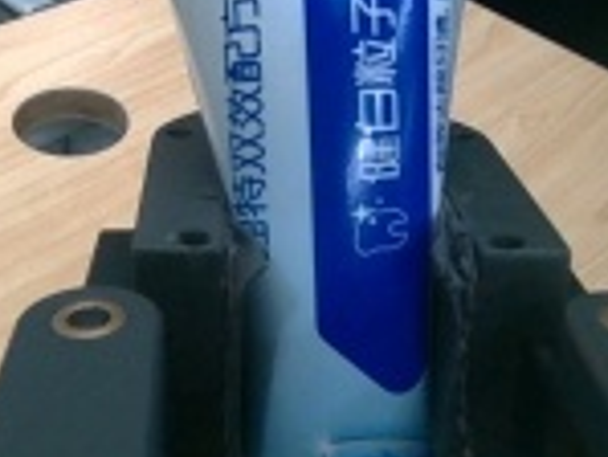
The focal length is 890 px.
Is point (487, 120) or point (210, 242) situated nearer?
point (210, 242)

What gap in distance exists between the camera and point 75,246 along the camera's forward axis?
321mm

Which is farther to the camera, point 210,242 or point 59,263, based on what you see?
point 59,263

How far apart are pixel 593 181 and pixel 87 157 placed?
220mm

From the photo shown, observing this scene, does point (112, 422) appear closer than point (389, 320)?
Yes

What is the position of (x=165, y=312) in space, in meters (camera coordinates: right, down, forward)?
(-0.012, 0.007, 0.079)

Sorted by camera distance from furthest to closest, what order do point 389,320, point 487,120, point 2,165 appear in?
point 487,120 > point 2,165 > point 389,320

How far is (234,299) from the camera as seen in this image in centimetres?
8.1

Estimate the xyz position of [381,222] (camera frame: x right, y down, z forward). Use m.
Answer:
(0.007, -0.001, 0.082)

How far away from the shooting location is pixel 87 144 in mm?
380

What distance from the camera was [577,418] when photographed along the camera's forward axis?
0.07 meters

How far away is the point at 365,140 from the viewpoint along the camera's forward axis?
8.0 cm

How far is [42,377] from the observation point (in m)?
0.07

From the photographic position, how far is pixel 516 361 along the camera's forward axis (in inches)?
3.20

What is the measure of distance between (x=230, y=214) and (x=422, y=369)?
24 mm

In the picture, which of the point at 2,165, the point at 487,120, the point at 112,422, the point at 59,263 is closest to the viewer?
the point at 112,422

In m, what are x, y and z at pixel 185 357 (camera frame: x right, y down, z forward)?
(-0.011, 0.012, 0.080)

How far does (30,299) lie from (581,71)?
12.22 inches

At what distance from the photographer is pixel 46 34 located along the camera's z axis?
1.382 feet

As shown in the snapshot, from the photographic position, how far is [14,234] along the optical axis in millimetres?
321

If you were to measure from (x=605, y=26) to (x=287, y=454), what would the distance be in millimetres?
650

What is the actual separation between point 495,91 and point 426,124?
0.37m
